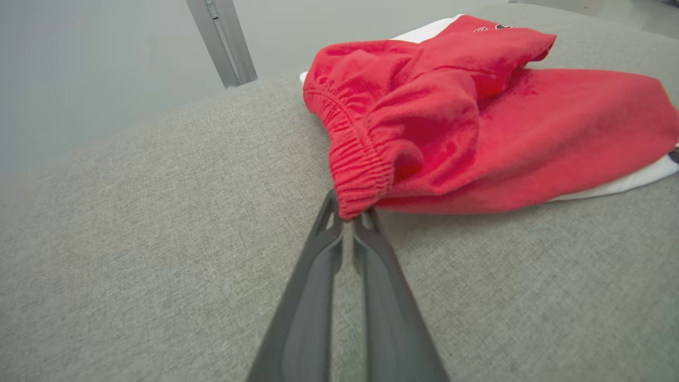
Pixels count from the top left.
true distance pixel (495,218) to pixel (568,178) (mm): 53
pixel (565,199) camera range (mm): 154
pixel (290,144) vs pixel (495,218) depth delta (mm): 58
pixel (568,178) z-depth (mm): 151
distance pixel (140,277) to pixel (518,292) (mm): 199
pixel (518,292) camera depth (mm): 123
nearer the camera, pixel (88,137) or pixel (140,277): pixel (140,277)
